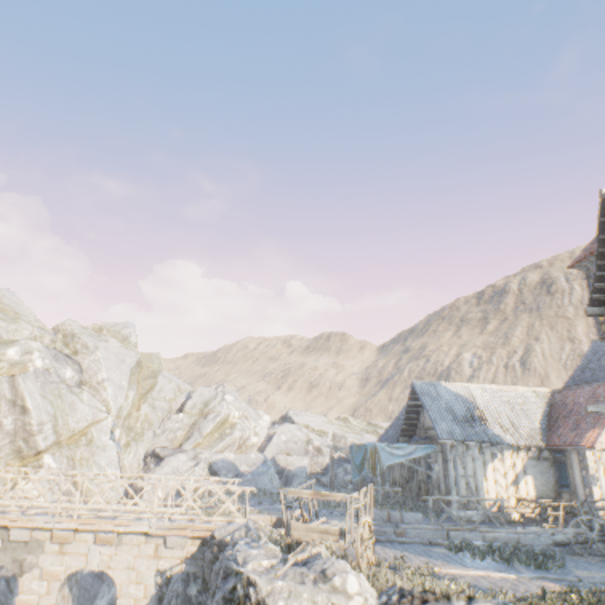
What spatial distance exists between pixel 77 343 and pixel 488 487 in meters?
29.4

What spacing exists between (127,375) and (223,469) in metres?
11.1

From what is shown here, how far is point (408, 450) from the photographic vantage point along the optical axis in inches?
1055

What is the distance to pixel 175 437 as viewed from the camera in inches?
1475

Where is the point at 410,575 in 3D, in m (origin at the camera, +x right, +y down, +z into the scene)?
(2.16, 5.82, 12.14)

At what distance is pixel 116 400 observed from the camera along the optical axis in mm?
36384

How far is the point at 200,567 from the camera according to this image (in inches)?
665

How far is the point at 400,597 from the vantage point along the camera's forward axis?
9.76m

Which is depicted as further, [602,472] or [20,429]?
[20,429]

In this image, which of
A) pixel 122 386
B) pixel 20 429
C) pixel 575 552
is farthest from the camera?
pixel 122 386

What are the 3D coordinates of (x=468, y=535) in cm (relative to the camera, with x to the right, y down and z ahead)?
(594, 865, 2143)

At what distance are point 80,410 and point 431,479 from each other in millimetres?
22501

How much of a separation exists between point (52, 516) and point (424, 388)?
19.6 metres

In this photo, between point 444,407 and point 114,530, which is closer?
point 114,530

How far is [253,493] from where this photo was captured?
3093 cm

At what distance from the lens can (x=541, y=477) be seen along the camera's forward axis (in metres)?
27.5

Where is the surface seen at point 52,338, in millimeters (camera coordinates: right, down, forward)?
(-19766, 2828, 37922)

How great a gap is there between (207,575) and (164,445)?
73.4ft

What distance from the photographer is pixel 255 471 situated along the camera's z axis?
114ft

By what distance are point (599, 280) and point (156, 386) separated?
32.9m

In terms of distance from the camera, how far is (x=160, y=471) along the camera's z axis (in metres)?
33.6

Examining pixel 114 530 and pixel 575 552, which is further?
pixel 575 552

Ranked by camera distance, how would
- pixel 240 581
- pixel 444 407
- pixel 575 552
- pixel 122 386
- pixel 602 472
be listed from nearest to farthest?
pixel 240 581 < pixel 575 552 < pixel 602 472 < pixel 444 407 < pixel 122 386
